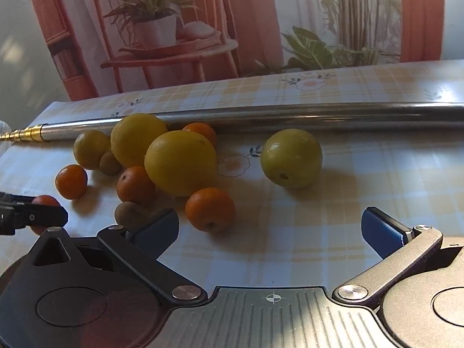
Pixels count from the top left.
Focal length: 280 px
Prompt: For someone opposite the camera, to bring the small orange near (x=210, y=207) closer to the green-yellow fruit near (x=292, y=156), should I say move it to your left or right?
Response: left

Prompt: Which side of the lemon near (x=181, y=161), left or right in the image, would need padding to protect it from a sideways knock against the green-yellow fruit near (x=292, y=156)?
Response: right

